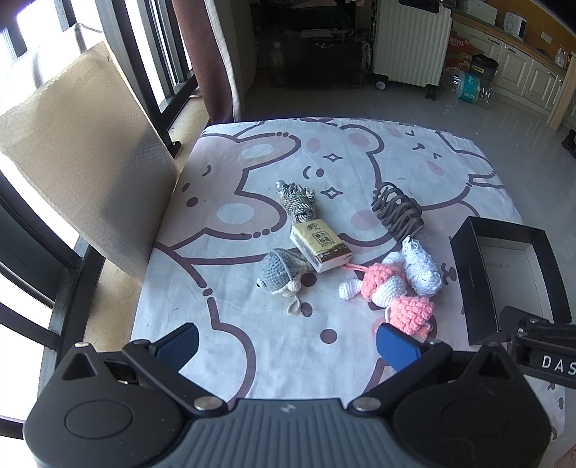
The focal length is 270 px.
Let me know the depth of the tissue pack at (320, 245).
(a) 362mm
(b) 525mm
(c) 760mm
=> (a)
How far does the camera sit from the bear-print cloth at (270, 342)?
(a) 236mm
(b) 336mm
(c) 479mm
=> (b)
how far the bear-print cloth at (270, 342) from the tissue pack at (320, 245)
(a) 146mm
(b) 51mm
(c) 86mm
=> (a)
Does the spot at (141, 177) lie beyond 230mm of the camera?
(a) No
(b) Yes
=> (b)
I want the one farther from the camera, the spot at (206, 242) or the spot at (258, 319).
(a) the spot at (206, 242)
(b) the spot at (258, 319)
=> (a)
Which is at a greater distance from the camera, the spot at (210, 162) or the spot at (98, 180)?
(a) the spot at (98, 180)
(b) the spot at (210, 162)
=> (b)
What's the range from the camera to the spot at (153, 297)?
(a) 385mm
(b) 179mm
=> (a)
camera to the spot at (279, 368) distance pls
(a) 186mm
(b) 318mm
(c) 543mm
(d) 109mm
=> (b)
